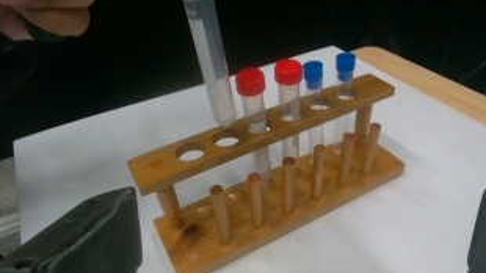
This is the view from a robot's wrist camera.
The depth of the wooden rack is 11.1 in.
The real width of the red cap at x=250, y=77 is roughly 0.7 in.
